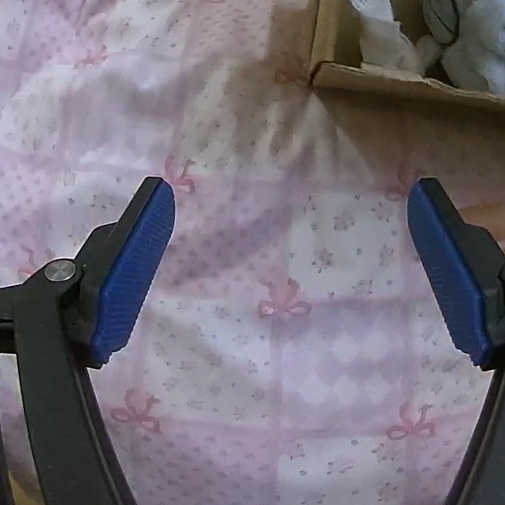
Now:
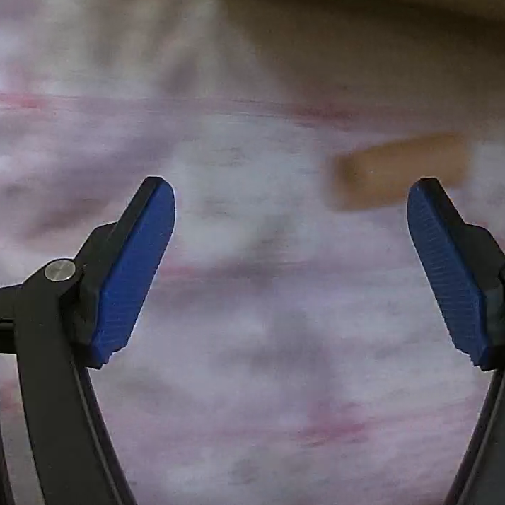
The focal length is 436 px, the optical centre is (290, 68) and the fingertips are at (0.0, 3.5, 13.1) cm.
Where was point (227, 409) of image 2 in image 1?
[328, 412]
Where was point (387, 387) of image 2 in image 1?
[452, 393]
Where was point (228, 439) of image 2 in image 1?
[328, 437]
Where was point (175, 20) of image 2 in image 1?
[295, 121]
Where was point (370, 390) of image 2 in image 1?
[440, 395]
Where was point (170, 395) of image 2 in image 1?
[284, 401]
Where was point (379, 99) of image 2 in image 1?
[446, 178]
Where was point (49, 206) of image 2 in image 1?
[196, 260]
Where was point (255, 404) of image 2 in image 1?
[351, 408]
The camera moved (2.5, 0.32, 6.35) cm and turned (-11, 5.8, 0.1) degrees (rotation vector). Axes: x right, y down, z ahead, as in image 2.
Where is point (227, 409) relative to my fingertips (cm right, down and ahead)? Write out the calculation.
Same point in image 1: (328, 412)
Lens distortion: too large to triangulate
Estimated depth ≈ 12.3 cm
Right of the camera ≈ -2.3 cm
Down from the camera ≈ 12.5 cm
From the fingertips = (right, down, depth) − fingertips = (-2.3, 12.5, 12.3) − (0.0, 3.5, 13.1) = (-2.3, 9.0, -0.8) cm
If I closed now, would that point be between the fingertips? no
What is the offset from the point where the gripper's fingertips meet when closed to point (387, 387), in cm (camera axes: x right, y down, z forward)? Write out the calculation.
Same point in image 1: (452, 393)
Lens distortion: too large to triangulate
Estimated depth ≈ 13.6 cm
Right of the camera ≈ 3.9 cm
Down from the camera ≈ 12.7 cm
From the fingertips = (right, down, depth) − fingertips = (3.9, 12.7, 13.6) − (0.0, 3.5, 13.1) = (3.9, 9.2, 0.5) cm
If I closed now, would that point be between the fingertips? no
